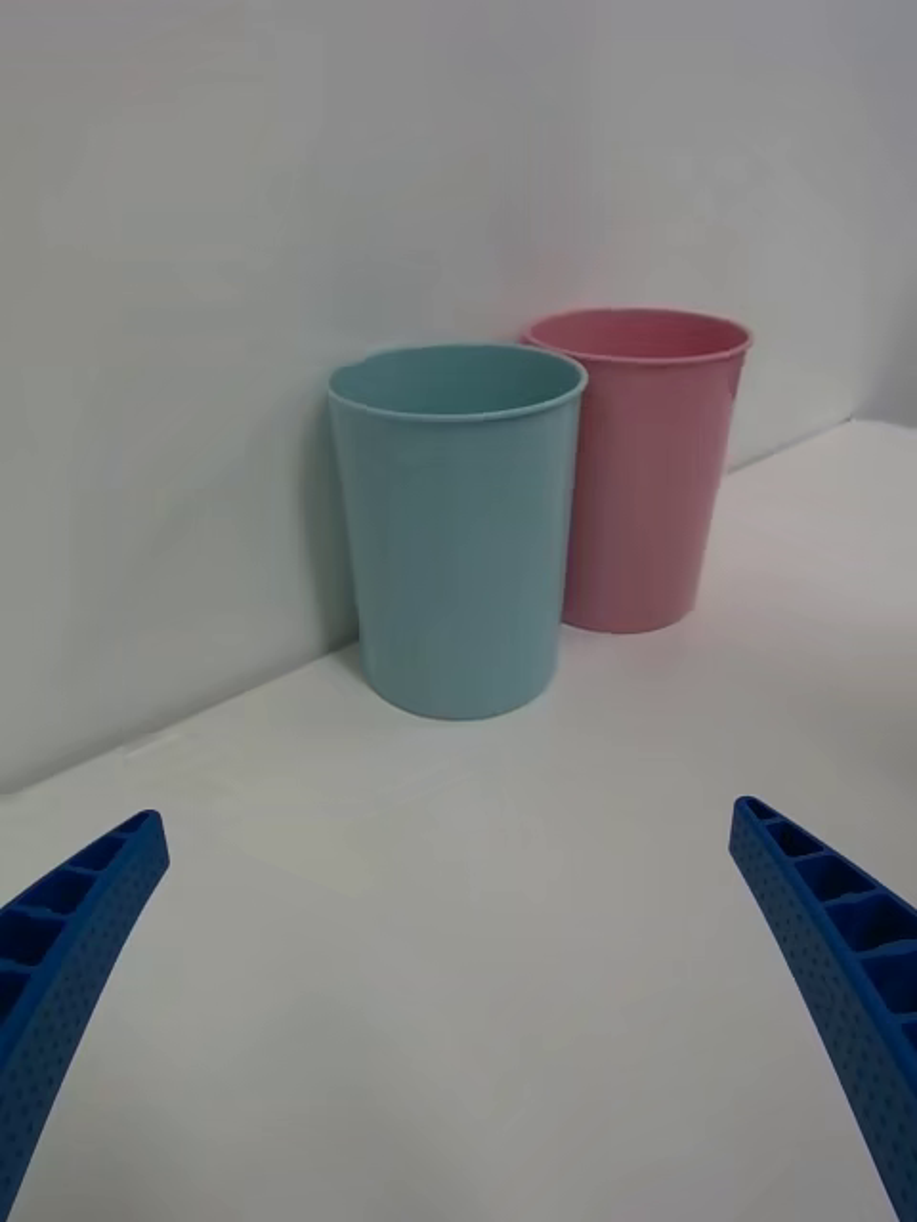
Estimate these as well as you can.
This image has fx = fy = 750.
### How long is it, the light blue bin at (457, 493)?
26.3 centimeters

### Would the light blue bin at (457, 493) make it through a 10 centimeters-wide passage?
No

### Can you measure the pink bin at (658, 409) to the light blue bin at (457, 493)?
16.8 centimeters

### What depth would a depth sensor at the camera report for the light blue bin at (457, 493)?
43.1 centimeters

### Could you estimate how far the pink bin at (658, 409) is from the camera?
50.4 centimeters

